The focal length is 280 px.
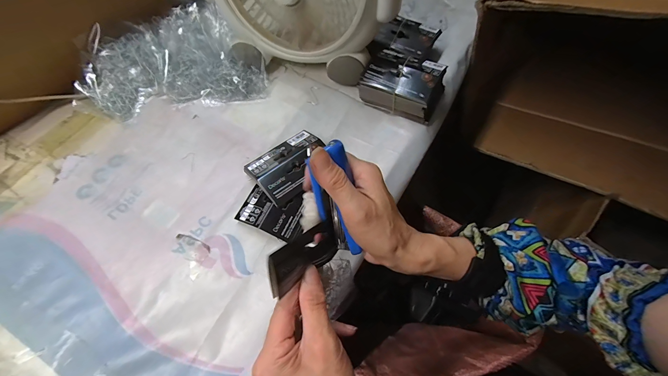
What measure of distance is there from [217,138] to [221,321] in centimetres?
23.8

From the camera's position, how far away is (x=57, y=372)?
0.288 meters

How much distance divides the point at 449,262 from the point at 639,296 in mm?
144

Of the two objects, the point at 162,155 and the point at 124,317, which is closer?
the point at 124,317

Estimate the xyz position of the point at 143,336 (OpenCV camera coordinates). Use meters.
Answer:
(-0.202, 0.157, 0.301)

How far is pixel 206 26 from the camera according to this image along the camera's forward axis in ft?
1.458

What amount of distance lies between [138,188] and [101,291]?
0.126 m

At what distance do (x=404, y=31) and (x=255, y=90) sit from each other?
0.247 meters

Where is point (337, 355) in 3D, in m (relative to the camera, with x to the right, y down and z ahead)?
(0.002, 0.121, 0.206)

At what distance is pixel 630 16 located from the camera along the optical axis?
0.331 m

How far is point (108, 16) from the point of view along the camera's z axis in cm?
39.2

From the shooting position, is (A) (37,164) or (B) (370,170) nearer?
(B) (370,170)

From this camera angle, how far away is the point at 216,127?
409mm

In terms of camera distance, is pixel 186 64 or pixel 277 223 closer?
pixel 277 223

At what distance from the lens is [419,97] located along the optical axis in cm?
37.5

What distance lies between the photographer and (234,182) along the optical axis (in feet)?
1.235

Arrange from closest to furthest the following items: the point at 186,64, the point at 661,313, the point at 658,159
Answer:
the point at 661,313
the point at 186,64
the point at 658,159

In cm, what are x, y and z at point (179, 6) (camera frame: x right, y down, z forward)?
(-23.0, -27.0, 42.3)

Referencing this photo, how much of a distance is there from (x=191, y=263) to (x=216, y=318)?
0.070 metres

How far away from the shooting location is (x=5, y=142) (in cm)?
39.2

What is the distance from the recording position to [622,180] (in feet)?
2.075

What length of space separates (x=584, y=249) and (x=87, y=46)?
0.653 metres

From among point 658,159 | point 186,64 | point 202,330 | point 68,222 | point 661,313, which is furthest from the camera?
point 658,159
